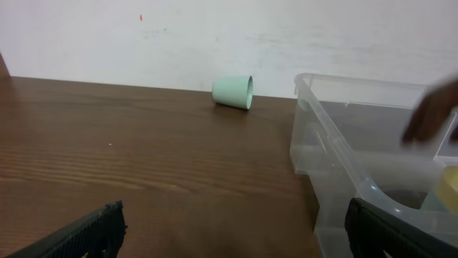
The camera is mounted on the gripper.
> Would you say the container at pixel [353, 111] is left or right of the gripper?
right
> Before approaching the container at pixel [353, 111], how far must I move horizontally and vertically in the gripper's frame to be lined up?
right: 8.0 inches, down: 2.7 inches
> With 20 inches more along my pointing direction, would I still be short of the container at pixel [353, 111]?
no
